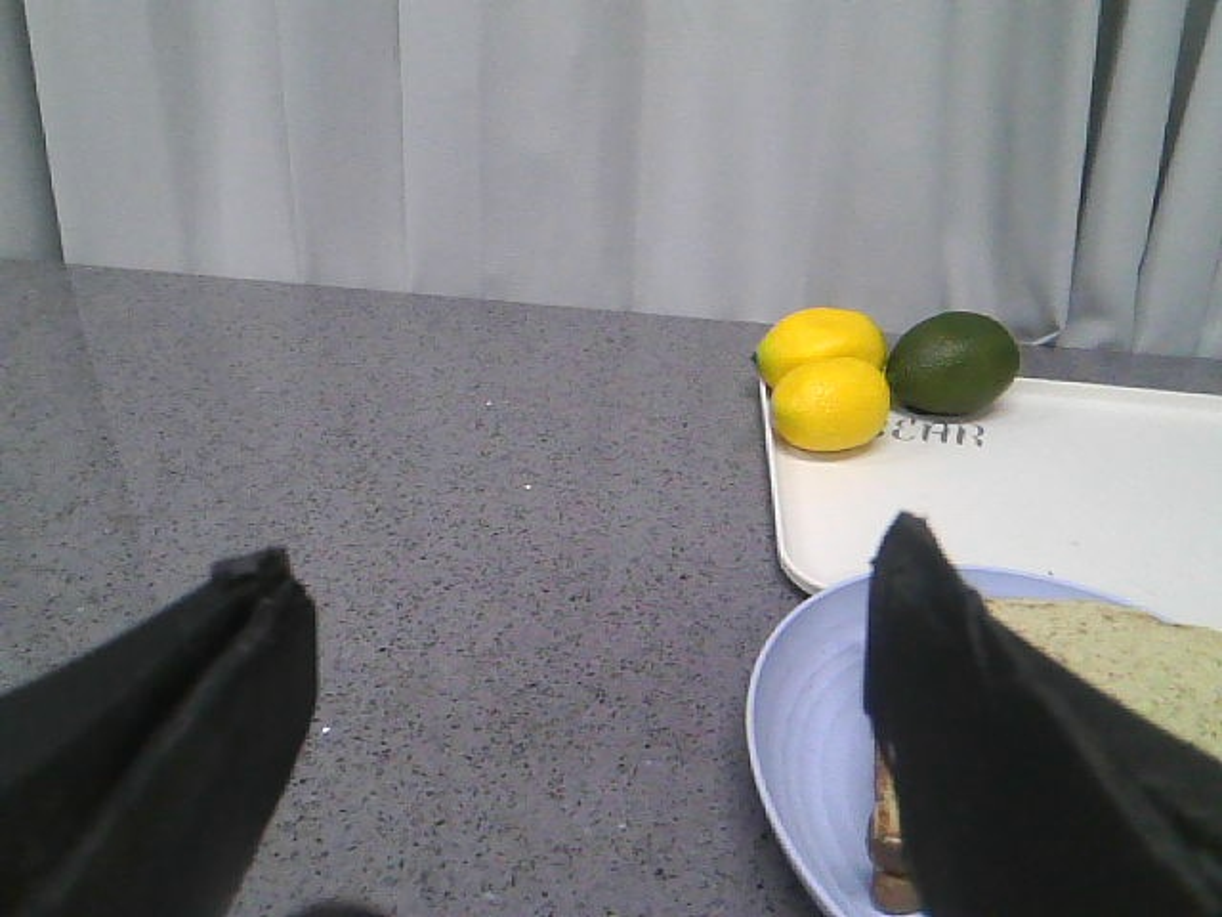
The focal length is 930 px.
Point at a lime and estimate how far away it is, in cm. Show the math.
Location: (957, 362)
Endpoints: (953, 312), (953, 417)
Size in the image = 417 - 312 = 105 px
Real size ~ 6.8 cm
Depth = focal length * real size / size in the image = 930 * 6.8 / 105 = 60.2 cm
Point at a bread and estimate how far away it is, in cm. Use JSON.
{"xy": [1125, 660], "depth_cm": 34.3}
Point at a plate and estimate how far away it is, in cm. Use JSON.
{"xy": [821, 707], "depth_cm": 37.8}
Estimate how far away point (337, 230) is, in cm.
75.2
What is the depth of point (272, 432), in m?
0.561
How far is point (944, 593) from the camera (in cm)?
9.5
